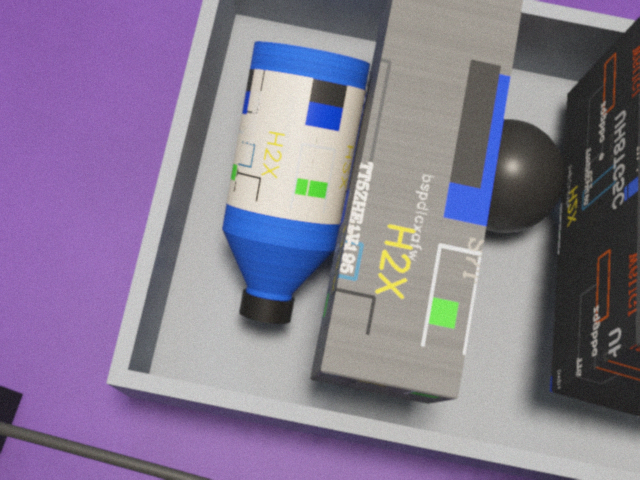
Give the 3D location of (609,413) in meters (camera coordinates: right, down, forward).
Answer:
(0.170, 0.102, 0.574)

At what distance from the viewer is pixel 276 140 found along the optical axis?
510mm

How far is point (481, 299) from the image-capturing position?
0.59 meters

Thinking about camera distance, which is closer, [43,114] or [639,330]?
[639,330]

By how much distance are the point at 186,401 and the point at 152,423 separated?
6.6 centimetres

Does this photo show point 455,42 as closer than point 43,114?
Yes

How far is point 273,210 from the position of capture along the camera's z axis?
0.51m

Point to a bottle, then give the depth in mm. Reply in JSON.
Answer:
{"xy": [291, 170], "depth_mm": 511}

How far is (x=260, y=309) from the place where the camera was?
21.13 inches

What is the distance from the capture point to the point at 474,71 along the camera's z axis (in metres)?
0.49

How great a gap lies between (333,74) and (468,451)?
206mm

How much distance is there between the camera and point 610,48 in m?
0.56

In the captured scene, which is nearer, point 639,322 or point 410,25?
point 639,322

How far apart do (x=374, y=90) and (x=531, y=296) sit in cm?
17.9

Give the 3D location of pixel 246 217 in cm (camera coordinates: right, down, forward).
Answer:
(-3.9, -1.2, 51.9)

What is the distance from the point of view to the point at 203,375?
57.1cm

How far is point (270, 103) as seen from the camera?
511 mm

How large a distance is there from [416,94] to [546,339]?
18.6 centimetres
